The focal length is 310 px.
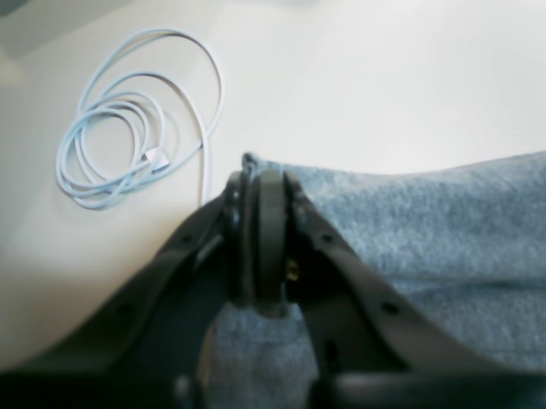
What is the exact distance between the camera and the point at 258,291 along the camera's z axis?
0.326 ft

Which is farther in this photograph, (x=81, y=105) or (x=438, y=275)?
(x=81, y=105)

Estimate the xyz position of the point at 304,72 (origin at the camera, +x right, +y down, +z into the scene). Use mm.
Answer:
(24, -102, 239)

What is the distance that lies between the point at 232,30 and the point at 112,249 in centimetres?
20.4

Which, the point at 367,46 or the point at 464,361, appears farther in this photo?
the point at 367,46

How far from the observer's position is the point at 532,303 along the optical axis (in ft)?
0.561

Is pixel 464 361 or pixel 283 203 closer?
pixel 464 361

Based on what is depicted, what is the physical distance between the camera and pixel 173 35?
0.272m

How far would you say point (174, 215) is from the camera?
22.6 cm

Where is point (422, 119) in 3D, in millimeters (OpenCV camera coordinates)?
(101, -58, 214)

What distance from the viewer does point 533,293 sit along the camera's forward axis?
0.570 feet

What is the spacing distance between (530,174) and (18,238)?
368mm

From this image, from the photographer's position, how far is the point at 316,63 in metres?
0.240

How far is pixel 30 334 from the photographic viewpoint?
0.220m

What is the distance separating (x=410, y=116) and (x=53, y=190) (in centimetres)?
28.5

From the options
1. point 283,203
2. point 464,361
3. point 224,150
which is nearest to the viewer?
point 464,361

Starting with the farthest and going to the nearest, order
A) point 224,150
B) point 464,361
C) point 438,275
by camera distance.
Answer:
1. point 224,150
2. point 438,275
3. point 464,361

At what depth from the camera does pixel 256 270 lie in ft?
0.325

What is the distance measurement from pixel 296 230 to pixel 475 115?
0.185m

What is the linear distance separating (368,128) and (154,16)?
223mm

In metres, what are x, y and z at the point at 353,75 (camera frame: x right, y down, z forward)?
(0.059, -0.096, 0.232)

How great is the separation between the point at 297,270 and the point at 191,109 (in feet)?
0.635

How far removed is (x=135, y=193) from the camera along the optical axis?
23.6 centimetres
